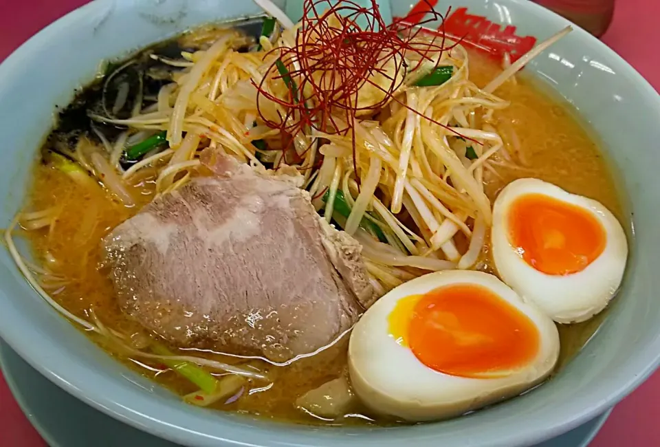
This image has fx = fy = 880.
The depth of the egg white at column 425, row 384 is 9 inches.
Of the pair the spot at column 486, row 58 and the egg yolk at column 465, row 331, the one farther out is the spot at column 486, row 58.
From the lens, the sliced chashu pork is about 10 inches away.
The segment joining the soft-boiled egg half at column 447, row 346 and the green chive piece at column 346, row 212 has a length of 2 inches.
